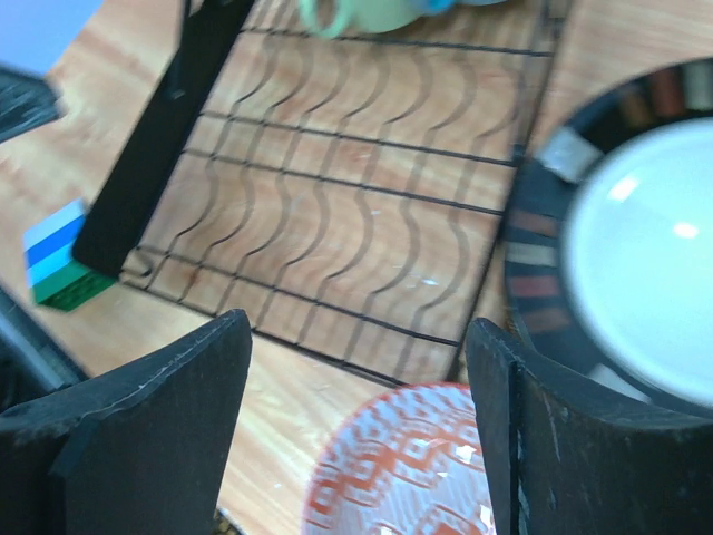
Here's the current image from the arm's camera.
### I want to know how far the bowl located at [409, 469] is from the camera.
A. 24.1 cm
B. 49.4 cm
A

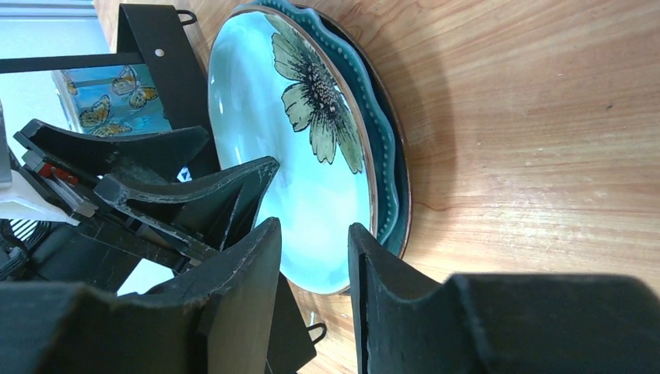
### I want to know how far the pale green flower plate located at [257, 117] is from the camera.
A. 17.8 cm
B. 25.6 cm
B

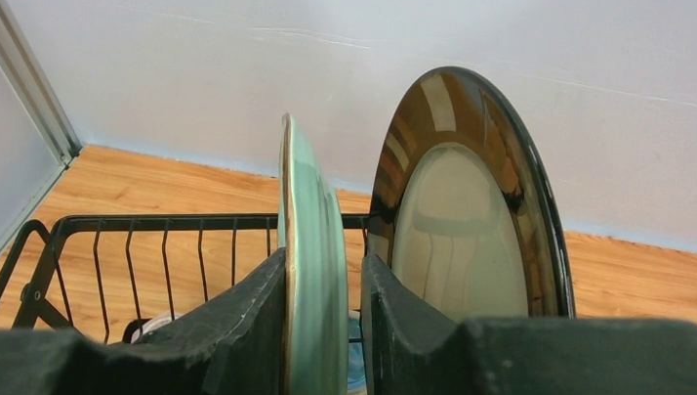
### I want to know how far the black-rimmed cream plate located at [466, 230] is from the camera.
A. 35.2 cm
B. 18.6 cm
B

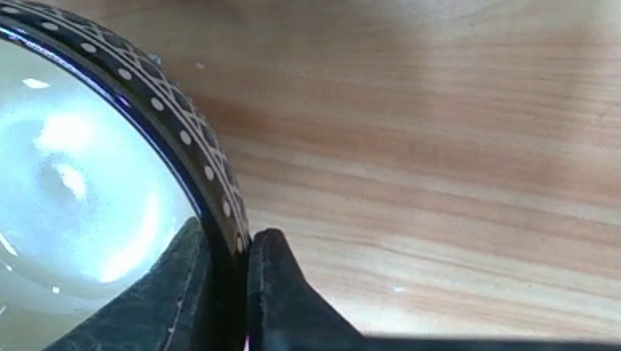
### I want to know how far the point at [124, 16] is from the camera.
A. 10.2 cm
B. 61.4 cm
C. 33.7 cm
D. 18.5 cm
D

